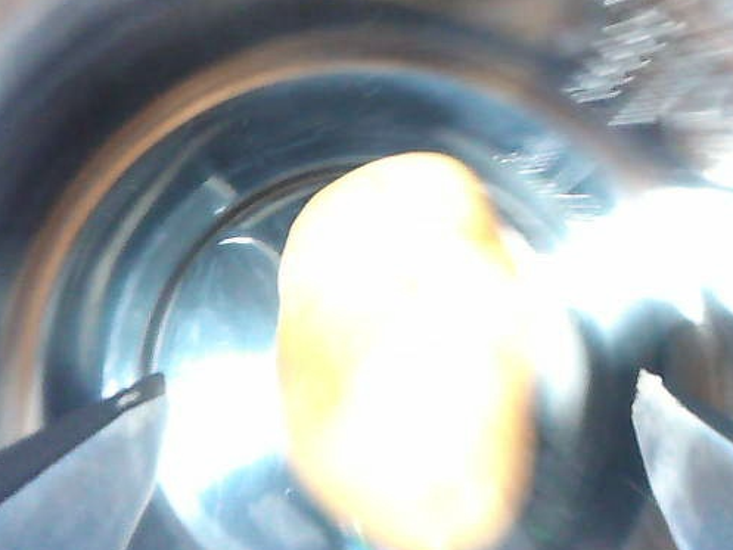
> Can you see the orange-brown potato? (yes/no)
Yes.
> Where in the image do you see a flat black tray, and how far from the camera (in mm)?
This image doesn't seem to have a flat black tray in it.
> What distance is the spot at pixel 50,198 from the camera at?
About 175 mm.
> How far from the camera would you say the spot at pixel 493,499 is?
About 141 mm.
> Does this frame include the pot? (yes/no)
Yes.
